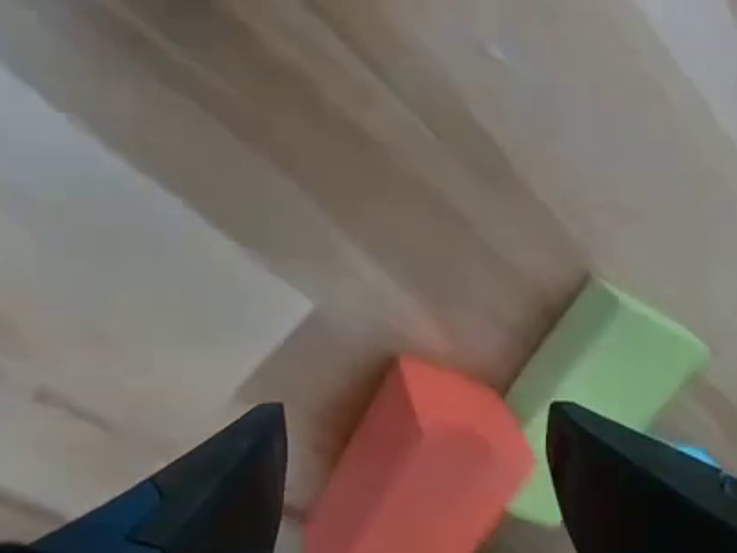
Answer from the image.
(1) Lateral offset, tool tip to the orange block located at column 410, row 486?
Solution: Left by 0.002 metres.
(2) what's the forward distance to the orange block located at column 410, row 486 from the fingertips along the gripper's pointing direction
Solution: 0.010 metres.
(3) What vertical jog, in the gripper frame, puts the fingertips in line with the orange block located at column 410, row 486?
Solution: Down by 0.020 metres.
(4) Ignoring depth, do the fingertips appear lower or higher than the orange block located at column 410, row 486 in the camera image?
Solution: Higher.
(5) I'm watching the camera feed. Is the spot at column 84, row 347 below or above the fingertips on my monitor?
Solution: Above.
